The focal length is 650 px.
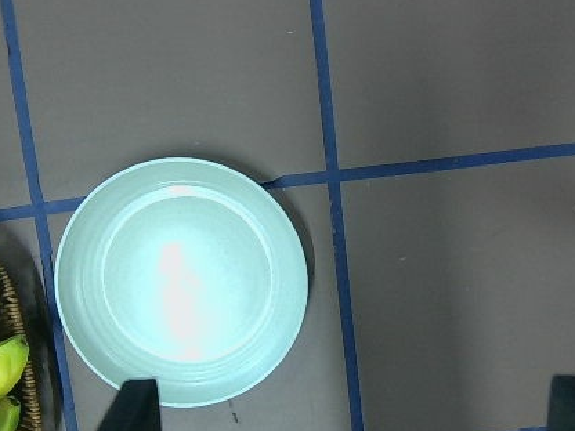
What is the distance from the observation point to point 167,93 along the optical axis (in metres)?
0.517

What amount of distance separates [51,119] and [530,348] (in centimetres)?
43.3

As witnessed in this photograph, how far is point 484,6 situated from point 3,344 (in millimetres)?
446

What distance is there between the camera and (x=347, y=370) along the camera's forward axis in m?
0.537

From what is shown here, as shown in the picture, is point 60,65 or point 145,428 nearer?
point 145,428

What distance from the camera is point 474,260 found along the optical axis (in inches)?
20.76

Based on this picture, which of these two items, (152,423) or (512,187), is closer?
(152,423)

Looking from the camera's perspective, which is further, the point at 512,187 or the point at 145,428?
the point at 512,187

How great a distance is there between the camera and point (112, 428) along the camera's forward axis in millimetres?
120

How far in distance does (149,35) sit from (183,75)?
4.0 centimetres

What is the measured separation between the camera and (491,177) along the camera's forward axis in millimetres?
521

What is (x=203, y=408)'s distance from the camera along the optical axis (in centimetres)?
54.1

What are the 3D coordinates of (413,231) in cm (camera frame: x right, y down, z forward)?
(10.3, 1.3, 52.5)

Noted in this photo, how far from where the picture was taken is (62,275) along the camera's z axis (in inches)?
20.01

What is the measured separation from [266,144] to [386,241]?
0.125 metres

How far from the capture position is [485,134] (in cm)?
51.8

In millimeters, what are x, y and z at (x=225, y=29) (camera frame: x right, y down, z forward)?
(-48, -145, 512)

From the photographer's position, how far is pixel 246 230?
517 millimetres

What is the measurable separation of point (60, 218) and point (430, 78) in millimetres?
317

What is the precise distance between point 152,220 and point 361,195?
6.62 inches

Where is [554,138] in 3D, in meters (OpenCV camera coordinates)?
(0.216, -0.062, 0.518)
